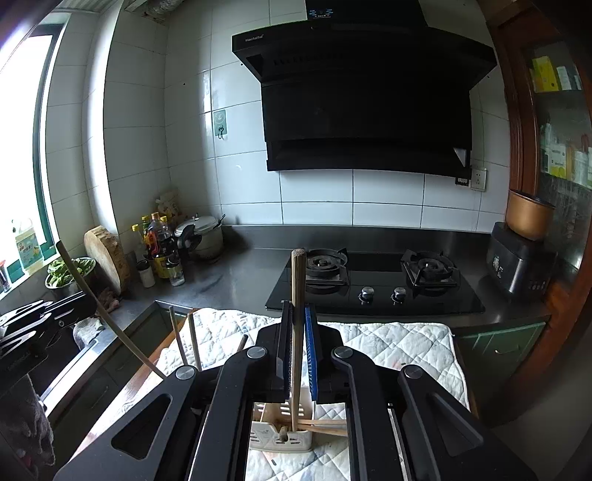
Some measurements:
> Which of the spot at (282, 218) and the holder at (281, 437) is at the greater distance from the camera?
The spot at (282, 218).
> Say the depth of the spot at (323, 244).
1070mm.
> Camera distance of the quilted cloth at (400, 348)?
473mm.
> Which lies at the greater depth: the spot at (450, 312) or the spot at (212, 209)?
The spot at (212, 209).
> Does the spot at (283, 92) sit beyond the 2000mm mark from the camera? Reply YES or NO.
NO.
